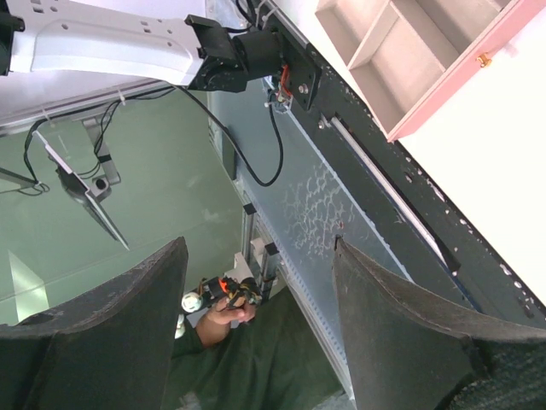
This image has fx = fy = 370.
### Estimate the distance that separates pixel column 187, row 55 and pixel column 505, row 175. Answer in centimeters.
34.3

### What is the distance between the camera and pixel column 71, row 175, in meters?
0.719

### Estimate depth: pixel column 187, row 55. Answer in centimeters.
41.9

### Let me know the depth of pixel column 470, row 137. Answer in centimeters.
30.7

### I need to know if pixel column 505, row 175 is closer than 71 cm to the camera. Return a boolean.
True

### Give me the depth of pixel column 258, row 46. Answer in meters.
0.491

